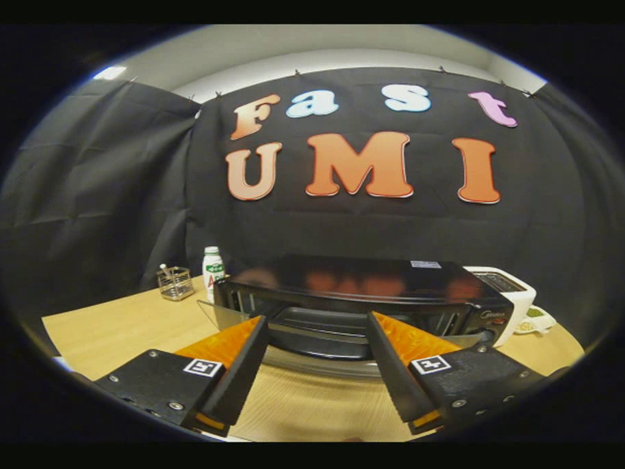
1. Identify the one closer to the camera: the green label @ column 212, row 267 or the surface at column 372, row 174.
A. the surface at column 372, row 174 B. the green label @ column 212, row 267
B. the green label @ column 212, row 267
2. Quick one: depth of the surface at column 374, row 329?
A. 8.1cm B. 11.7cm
B. 11.7cm
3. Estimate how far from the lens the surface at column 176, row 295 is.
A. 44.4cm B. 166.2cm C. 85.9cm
A. 44.4cm
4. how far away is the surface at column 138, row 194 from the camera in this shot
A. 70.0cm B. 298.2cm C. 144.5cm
A. 70.0cm
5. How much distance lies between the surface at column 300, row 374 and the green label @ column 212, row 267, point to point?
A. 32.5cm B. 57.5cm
A. 32.5cm
